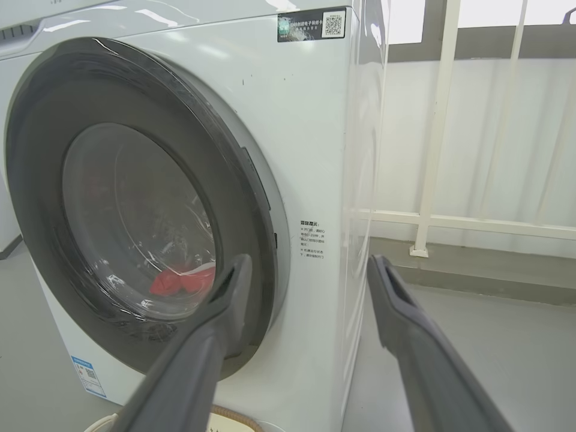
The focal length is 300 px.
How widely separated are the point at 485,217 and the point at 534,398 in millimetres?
647

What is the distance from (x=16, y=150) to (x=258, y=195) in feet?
1.277

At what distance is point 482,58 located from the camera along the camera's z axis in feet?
3.094

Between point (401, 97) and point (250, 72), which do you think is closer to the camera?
point (250, 72)

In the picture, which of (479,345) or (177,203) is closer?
(177,203)

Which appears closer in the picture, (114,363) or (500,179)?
(114,363)

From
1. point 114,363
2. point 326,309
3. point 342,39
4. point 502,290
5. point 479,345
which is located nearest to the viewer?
point 342,39

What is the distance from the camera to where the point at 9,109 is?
1.351ft

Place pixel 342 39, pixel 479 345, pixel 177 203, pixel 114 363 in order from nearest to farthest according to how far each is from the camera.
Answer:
pixel 342 39 → pixel 177 203 → pixel 114 363 → pixel 479 345

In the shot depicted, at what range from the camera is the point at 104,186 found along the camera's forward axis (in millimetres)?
493

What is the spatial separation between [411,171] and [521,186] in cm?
39.4

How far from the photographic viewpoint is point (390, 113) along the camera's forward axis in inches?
41.84

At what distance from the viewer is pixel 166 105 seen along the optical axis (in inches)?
11.83

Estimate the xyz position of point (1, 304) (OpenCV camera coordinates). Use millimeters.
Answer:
(-1116, 345, 1124)

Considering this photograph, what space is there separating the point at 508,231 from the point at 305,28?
111.2 cm

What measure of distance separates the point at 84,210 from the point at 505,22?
1.277 meters

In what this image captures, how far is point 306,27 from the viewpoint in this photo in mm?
274

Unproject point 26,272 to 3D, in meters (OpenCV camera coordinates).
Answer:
(-1.218, 0.263, 1.355)

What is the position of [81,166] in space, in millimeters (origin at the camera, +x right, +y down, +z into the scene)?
(-322, -77, 458)

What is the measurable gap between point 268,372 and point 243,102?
37.7 centimetres

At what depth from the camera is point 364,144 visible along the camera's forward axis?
16.72 inches

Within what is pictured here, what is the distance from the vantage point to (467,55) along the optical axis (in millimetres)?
954

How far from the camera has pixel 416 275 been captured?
1077 millimetres
